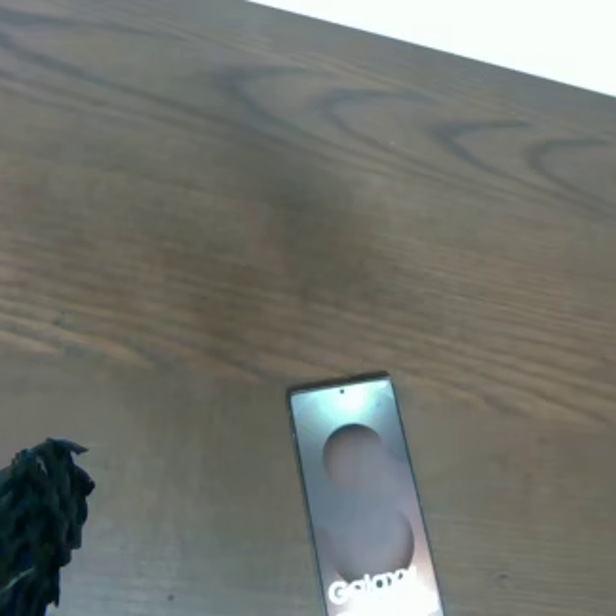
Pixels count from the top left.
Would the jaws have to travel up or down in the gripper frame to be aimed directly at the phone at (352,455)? Down.
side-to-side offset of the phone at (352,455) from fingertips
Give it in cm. 1.1 cm to the left.
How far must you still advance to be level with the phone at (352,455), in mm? 258 mm.
